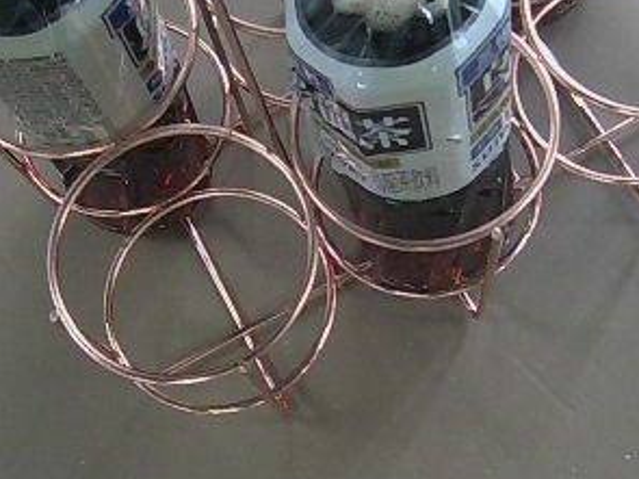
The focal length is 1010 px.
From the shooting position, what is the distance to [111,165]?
0.360 meters

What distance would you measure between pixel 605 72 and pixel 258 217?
16.7 centimetres

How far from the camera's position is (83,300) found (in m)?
0.441

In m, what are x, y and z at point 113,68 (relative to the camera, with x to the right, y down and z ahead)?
(-0.061, -0.051, 0.305)

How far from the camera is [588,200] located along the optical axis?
432 millimetres

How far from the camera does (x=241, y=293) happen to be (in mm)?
434

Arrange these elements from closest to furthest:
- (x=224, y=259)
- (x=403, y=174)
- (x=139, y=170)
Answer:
1. (x=403, y=174)
2. (x=139, y=170)
3. (x=224, y=259)

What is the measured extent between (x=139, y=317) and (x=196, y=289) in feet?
0.089

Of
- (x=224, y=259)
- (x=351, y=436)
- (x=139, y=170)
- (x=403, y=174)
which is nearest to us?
(x=403, y=174)

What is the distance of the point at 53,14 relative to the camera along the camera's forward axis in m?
0.277

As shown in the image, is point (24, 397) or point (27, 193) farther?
point (27, 193)

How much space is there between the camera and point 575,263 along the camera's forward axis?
423 mm

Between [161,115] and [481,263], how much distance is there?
0.140 m

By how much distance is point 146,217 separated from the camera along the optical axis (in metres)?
0.390

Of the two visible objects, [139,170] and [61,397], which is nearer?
[139,170]

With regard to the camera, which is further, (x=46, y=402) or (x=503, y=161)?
(x=46, y=402)

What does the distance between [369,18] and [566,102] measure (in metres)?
0.214

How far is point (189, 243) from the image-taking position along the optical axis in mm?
444

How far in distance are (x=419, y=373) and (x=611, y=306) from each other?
8.5 cm

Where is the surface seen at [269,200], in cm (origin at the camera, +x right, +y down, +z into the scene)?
(-2.1, -1.7, 43.8)

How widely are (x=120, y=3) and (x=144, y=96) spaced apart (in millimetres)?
49

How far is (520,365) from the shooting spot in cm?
41.2

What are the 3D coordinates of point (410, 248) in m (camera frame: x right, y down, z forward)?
(0.031, 0.003, 0.346)
